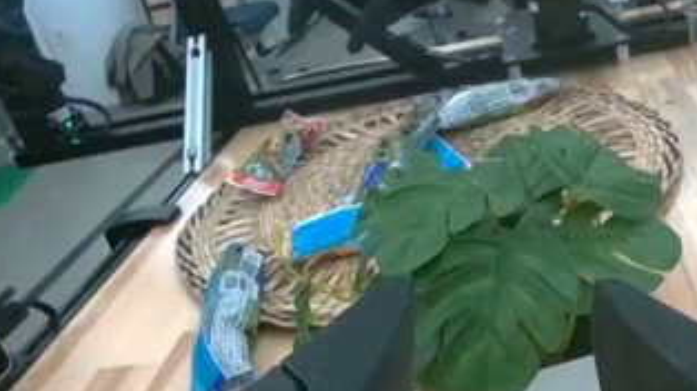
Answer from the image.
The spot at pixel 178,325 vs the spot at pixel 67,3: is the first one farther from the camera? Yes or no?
no
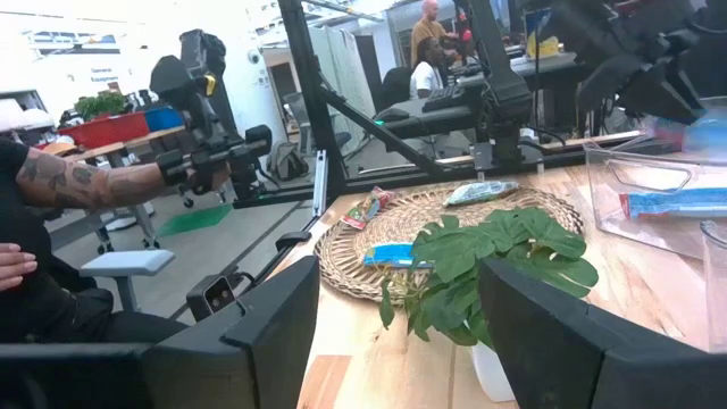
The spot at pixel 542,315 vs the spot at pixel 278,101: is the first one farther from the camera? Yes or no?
no
